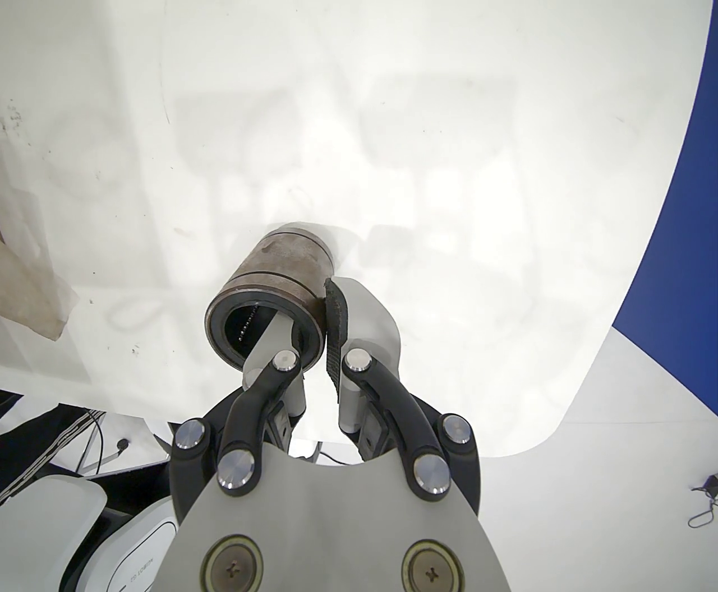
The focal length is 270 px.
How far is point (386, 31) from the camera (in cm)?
12.1
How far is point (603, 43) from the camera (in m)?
0.11
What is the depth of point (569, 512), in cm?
137.5
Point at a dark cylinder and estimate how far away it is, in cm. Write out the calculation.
Location: (285, 272)
Edges: (220, 291), (324, 304)
Apparent size = sqrt((324 - 220)^2 + (304 - 291)^2) = 105 px
Physical size: about 4.2 cm
Distance = focal length * physical size / apparent size = 270 * 4.2 / 105 = 10.8 cm
